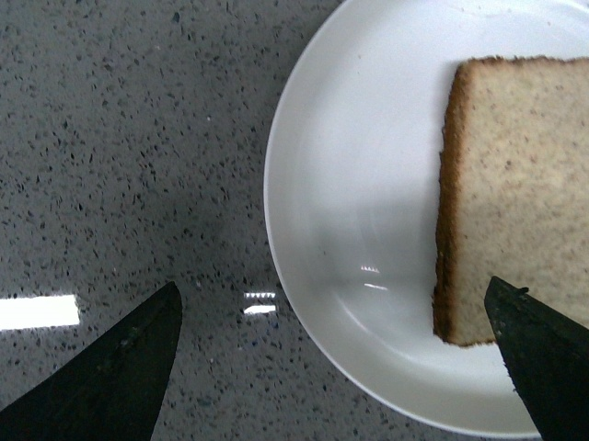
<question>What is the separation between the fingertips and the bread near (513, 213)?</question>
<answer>0.079 meters away.</answer>
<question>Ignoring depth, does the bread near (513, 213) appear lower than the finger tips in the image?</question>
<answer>No.</answer>
